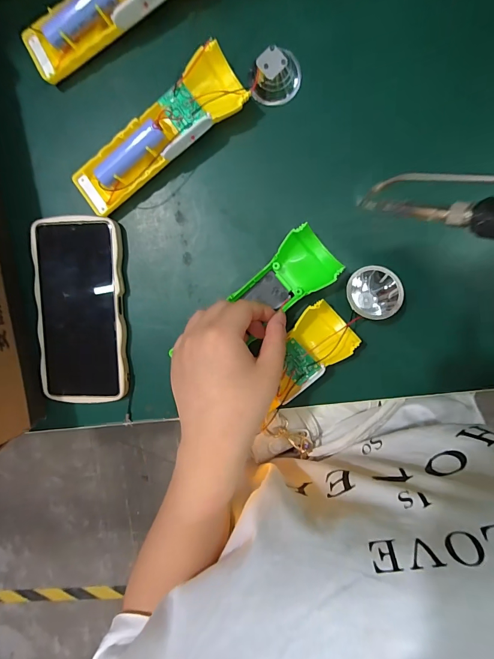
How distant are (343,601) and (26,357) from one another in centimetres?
31.6

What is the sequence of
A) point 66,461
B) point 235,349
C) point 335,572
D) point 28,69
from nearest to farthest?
1. point 335,572
2. point 235,349
3. point 28,69
4. point 66,461

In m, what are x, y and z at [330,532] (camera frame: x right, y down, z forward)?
(0.043, 0.106, 0.184)

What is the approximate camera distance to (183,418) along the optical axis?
0.254 meters

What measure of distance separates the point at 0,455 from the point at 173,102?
1.359m

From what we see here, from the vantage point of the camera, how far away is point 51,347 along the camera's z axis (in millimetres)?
334

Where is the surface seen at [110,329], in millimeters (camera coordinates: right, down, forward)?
(-125, 0, 322)

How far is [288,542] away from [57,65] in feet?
1.322

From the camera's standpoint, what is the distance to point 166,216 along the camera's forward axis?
0.319 meters

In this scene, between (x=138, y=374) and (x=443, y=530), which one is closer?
(x=443, y=530)

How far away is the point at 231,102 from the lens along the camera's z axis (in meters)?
0.281

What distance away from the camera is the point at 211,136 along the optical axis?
0.304m

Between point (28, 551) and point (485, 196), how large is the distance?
160.0 cm

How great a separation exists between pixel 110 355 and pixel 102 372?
0.019 meters

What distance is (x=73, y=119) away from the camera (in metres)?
0.324

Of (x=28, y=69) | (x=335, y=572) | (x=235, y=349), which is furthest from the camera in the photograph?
(x=28, y=69)

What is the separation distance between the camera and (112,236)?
1.034 feet

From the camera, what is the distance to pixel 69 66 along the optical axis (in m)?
0.304

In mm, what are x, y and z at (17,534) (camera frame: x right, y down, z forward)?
(-781, 696, 1197)

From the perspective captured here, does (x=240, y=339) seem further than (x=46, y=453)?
No

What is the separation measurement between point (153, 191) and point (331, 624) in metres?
0.326

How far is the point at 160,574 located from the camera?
0.274 meters

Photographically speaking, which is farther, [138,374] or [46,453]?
[46,453]
